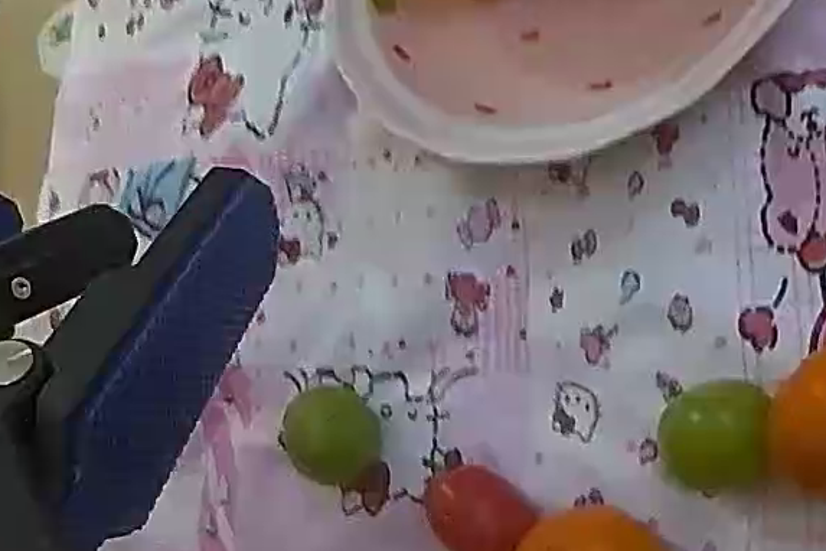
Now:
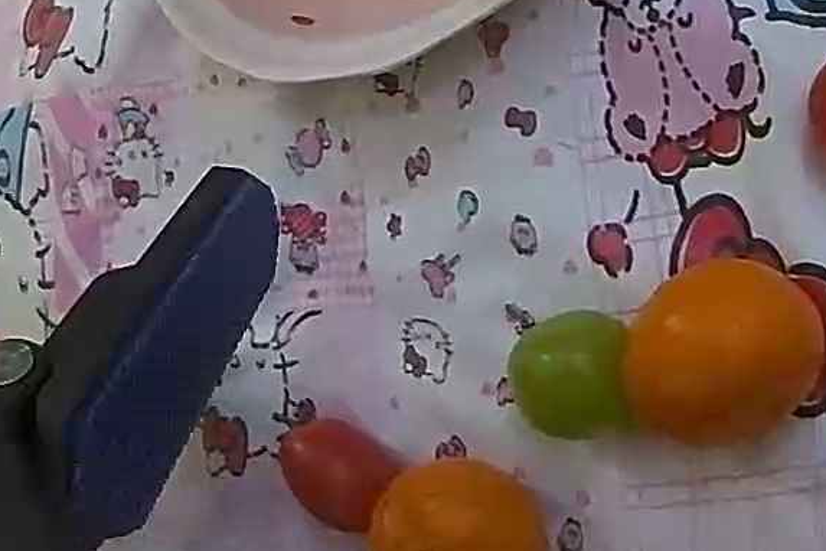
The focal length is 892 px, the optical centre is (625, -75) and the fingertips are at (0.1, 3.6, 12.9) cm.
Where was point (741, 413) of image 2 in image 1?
out of view
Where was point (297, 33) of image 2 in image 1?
[479, 120]
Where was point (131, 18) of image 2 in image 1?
[308, 91]
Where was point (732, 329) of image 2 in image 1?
out of view
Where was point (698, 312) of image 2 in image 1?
out of view
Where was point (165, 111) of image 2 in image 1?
[333, 179]
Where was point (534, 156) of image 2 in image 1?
[695, 244]
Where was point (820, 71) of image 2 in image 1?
out of view
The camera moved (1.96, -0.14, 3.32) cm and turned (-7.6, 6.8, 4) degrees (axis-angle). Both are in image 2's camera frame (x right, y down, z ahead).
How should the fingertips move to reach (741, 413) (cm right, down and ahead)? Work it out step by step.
Match in image 1: out of view, so can't triangulate
Depth by eye ≈ 16.3 cm
Right of the camera ≈ 2.4 cm
Down from the camera ≈ 10.1 cm
Offset = (right, down, depth) − fingertips = (2.4, 10.1, 16.3) − (0.1, 3.6, 12.9) = (2.3, 6.5, 3.4) cm
Is that point where the fingertips would close? no
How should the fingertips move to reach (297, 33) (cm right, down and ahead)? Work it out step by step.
Match in image 1: (479, 120)
Lens distortion: too large to triangulate
Depth by eye ≈ 25.6 cm
Right of the camera ≈ -9.9 cm
Down from the camera ≈ 3.3 cm
Offset = (right, down, depth) − fingertips = (-9.9, 3.3, 25.6) − (0.1, 3.6, 12.9) = (-10.0, -0.3, 12.7) cm
Is that point where the fingertips would close? no
